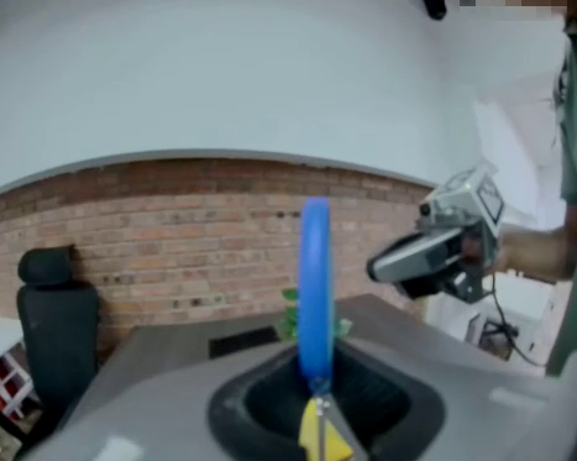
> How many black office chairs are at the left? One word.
One
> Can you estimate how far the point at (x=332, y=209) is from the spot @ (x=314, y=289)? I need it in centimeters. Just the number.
81
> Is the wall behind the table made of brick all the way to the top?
No, the upper part is plain and pale.
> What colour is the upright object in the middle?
Blue
